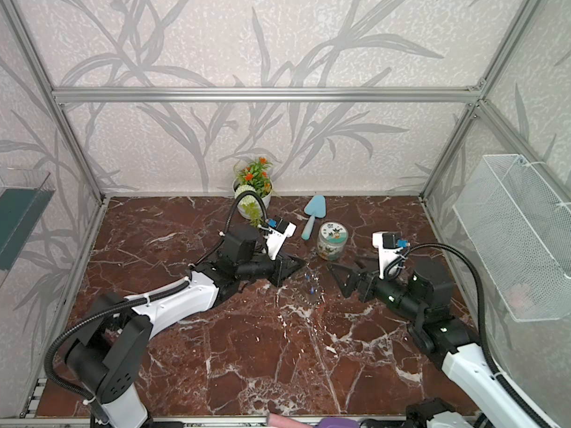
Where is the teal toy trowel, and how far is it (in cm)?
(316, 206), 119.4 cm
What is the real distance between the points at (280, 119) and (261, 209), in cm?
43.5
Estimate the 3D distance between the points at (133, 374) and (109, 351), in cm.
6.3
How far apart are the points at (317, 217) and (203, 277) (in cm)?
63.4
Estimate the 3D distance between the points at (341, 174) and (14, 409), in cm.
117.0
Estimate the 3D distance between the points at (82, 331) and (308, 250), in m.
0.743
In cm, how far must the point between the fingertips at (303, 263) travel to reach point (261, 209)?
17.6
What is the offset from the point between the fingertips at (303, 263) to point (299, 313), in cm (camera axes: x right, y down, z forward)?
0.7, 15.2, 12.6
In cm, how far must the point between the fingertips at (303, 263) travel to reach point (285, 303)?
20.0
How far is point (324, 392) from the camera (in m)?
0.820
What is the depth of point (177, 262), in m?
1.060
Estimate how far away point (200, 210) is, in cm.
120.7
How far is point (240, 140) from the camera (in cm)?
111.6
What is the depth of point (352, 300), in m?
0.976
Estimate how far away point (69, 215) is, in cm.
110.8
